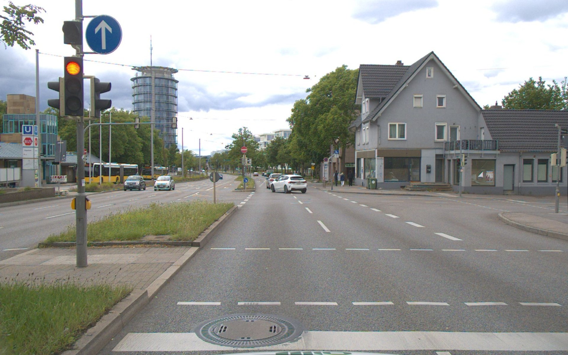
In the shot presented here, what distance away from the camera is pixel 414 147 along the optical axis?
144 feet

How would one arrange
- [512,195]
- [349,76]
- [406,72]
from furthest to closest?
[349,76] → [406,72] → [512,195]

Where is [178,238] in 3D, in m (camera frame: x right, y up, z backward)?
(-2.28, -1.26, -9.86)

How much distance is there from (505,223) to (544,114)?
3207cm

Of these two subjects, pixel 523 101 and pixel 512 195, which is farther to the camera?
pixel 523 101

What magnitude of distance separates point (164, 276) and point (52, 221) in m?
11.2

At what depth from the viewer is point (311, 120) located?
2381 inches

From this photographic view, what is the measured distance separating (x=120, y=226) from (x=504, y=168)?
36732 mm

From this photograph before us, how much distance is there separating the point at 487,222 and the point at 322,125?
142 ft

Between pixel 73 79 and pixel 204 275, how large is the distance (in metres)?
3.47

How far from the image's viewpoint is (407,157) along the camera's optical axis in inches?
1734

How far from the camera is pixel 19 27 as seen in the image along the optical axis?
134 inches

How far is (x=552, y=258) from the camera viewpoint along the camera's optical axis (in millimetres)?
9144

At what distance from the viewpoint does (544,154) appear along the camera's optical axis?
4013cm

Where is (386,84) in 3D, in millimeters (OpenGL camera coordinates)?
(9738, 8528, -47541)

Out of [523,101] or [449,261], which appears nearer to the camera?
[449,261]

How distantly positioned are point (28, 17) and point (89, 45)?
14.4 feet

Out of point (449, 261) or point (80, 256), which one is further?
point (449, 261)

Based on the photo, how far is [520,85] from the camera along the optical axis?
172ft

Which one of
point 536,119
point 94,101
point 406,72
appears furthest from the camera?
point 406,72

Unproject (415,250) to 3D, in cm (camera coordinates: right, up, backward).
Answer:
(265, -150, -994)

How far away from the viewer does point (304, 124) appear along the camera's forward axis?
61.7m

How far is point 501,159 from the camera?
40.1 metres
